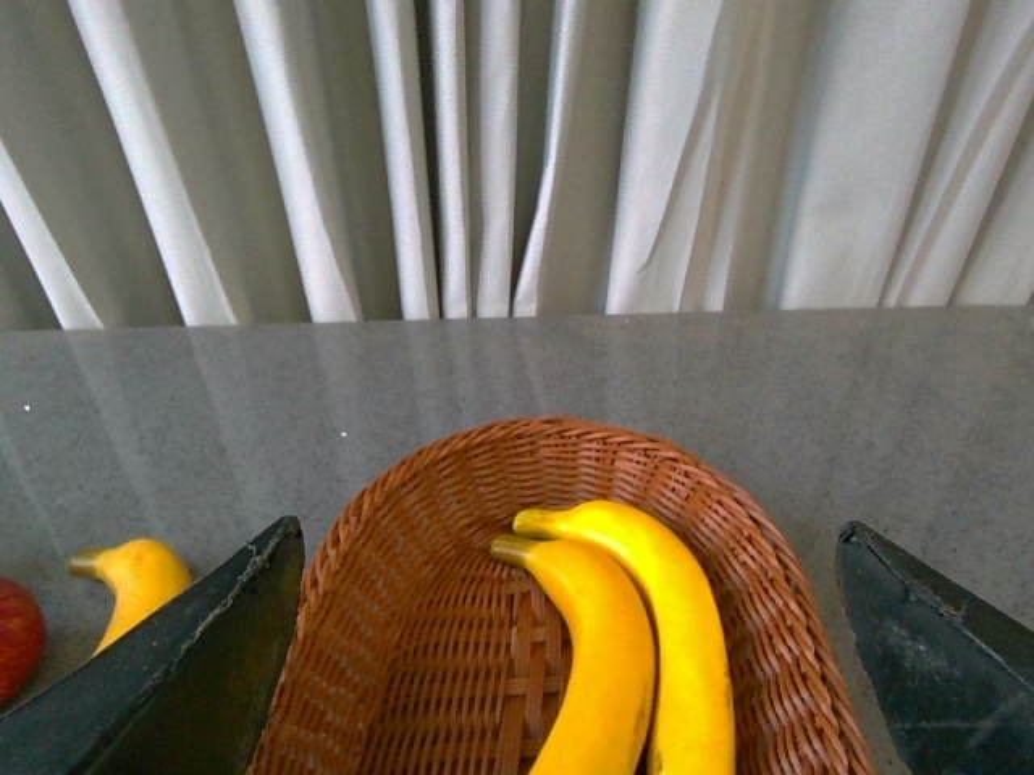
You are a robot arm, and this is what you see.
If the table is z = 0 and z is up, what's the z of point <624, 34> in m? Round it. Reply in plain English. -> Measured up from the table, point <624, 34> is at 0.26 m.
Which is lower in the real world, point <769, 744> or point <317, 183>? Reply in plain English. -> Of point <769, 744> and point <317, 183>, point <769, 744> is lower.
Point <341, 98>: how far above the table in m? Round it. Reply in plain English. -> Relative to the table, the height of point <341, 98> is 0.22 m.
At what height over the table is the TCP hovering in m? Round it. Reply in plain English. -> To bring its tips level with the table, the hand must descend 0.24 m.
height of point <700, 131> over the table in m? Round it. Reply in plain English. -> Measured up from the table, point <700, 131> is at 0.19 m.
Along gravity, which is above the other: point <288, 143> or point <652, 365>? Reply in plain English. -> The one that's higher is point <288, 143>.
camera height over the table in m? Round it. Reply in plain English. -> The camera is 0.31 m above the table.
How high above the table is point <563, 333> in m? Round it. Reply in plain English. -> Measured up from the table, point <563, 333> is at 0.00 m.
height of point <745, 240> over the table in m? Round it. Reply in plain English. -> Point <745, 240> is 0.08 m above the table.
